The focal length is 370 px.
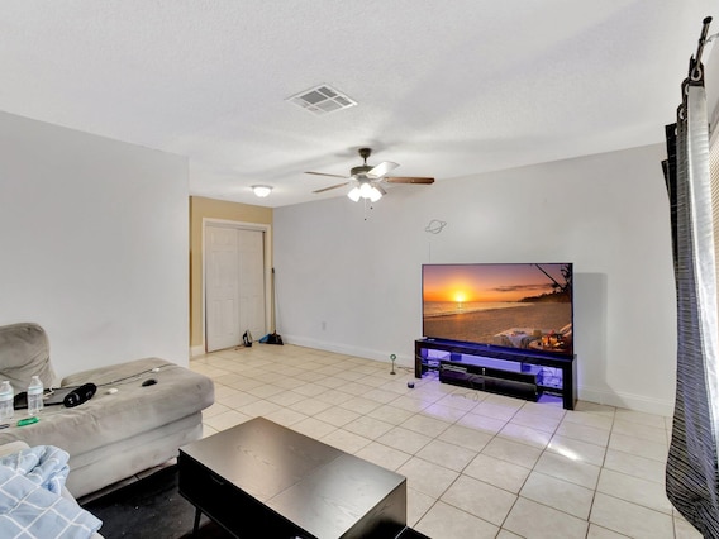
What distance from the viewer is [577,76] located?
2185 mm

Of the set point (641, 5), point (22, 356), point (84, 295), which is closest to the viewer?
point (641, 5)

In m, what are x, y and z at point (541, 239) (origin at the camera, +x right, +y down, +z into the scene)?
(1.91, -0.31, 3.96)

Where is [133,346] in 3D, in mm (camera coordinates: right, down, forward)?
(-1986, 672, 3136)

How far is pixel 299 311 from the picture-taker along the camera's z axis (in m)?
6.22

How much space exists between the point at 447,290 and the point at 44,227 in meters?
3.79

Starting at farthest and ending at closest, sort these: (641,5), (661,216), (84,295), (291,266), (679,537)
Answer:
(291,266) → (661,216) → (84,295) → (679,537) → (641,5)

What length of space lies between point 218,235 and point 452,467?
480 centimetres

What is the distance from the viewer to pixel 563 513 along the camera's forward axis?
2.09 m

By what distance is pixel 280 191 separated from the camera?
517 centimetres

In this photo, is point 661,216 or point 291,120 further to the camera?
point 661,216

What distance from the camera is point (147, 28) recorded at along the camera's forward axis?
1642 millimetres

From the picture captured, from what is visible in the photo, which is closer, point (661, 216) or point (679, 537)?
point (679, 537)

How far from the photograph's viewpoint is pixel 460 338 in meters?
4.17

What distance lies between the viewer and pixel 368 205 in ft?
17.3

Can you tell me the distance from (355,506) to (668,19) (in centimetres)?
250

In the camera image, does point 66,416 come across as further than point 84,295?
No

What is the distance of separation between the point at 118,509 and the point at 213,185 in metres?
3.70

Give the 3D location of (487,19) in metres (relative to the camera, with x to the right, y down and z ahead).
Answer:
(0.57, -1.11, 1.65)

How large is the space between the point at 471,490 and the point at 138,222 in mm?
3301

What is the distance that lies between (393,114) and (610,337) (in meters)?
2.95

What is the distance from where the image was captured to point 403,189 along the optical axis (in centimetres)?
492

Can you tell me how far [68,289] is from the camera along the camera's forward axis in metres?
2.77
